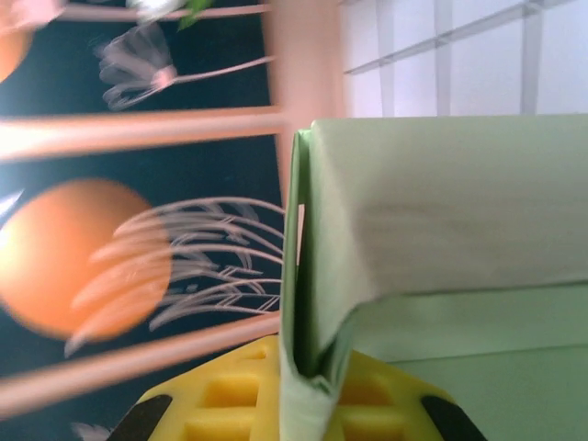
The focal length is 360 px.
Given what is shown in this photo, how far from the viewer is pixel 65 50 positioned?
46.7cm

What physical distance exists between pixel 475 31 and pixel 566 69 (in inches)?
3.96

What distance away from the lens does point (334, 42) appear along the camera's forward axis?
580mm

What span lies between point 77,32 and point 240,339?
1.699ft

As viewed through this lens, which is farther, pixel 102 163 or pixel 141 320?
pixel 141 320

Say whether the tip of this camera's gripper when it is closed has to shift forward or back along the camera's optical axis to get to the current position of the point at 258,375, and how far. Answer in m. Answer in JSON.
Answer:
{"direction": "back", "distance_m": 0.023}

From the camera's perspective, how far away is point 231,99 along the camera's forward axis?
55.5cm

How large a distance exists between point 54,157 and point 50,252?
0.130 meters

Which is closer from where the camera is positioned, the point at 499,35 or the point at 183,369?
the point at 499,35

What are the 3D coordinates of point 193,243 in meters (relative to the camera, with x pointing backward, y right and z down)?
(-0.575, -0.156, 0.032)

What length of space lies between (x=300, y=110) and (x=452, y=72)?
265mm

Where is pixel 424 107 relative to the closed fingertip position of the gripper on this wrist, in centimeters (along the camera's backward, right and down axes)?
(-33.7, 15.7, -17.2)

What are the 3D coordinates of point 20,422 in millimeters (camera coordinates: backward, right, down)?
(-521, -392, 288)

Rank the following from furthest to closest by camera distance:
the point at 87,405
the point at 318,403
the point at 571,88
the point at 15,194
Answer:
the point at 87,405 → the point at 15,194 → the point at 571,88 → the point at 318,403

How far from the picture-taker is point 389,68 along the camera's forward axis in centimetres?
47.5

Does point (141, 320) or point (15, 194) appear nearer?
point (15, 194)

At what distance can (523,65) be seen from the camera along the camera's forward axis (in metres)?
0.317

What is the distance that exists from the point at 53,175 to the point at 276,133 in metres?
0.324

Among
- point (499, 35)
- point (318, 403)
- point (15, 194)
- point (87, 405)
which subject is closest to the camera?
point (318, 403)

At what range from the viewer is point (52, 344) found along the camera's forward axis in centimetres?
52.0

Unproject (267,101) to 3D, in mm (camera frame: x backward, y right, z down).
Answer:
(-577, -39, -192)

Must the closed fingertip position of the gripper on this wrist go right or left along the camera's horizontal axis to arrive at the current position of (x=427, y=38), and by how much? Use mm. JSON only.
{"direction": "right", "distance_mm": 152}

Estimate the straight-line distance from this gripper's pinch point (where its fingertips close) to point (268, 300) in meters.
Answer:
0.559

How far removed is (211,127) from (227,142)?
0.033 metres

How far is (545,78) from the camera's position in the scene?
0.993ft

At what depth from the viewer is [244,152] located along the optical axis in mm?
578

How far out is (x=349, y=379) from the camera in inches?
2.74
